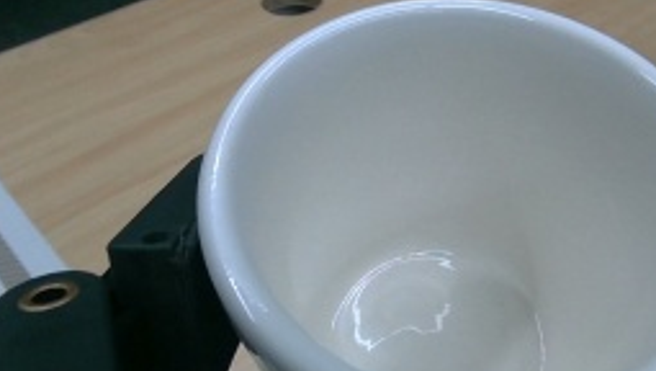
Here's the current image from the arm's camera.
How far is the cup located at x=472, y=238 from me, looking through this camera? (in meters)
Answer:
0.112 m, roughly.
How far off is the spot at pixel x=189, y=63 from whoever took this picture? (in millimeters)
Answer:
I'd estimate 416 mm.
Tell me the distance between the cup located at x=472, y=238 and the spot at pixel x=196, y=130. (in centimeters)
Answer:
It comes to 27.8 cm.
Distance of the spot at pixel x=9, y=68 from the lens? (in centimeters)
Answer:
The camera is 42.7 cm from the spot at pixel x=9, y=68.
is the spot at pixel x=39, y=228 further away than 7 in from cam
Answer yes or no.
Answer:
Yes.
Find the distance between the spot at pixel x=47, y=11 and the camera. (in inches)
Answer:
Its depth is about 73.0 in.
